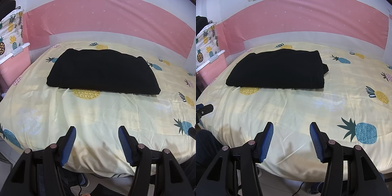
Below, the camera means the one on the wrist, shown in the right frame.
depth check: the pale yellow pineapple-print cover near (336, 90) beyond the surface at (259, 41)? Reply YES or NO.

NO

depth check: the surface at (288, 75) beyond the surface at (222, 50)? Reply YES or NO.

NO

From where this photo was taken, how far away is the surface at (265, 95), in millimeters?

388

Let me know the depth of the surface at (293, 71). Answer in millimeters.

390

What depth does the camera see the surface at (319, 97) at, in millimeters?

366

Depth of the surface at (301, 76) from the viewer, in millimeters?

378

